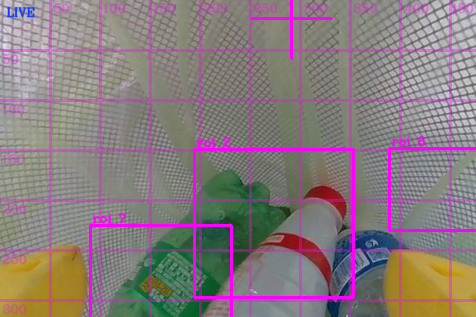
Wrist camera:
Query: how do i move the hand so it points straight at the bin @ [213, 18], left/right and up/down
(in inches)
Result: 0.4 inches to the left and 1.5 inches up
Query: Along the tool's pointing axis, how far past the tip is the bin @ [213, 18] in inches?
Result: 4.0 inches
